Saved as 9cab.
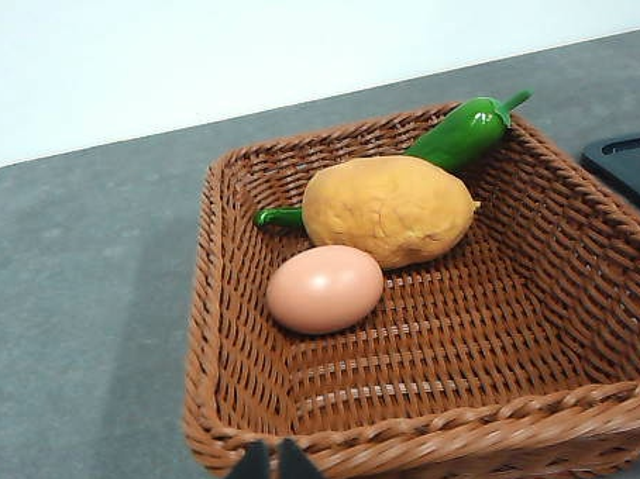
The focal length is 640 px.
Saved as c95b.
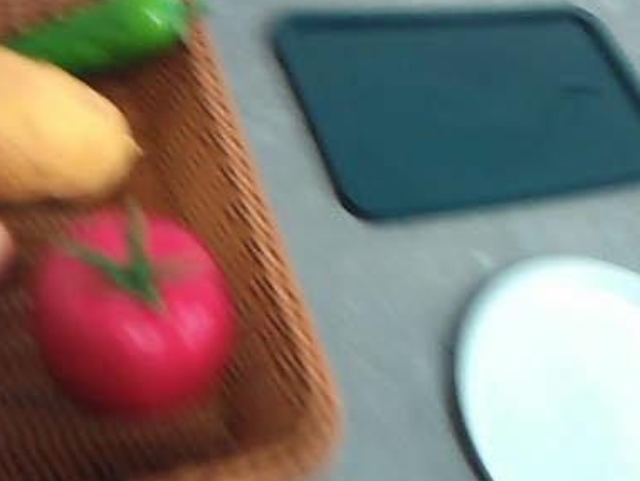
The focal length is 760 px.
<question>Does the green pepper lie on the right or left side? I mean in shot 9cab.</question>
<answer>right</answer>
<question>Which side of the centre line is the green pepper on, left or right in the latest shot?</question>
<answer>left</answer>
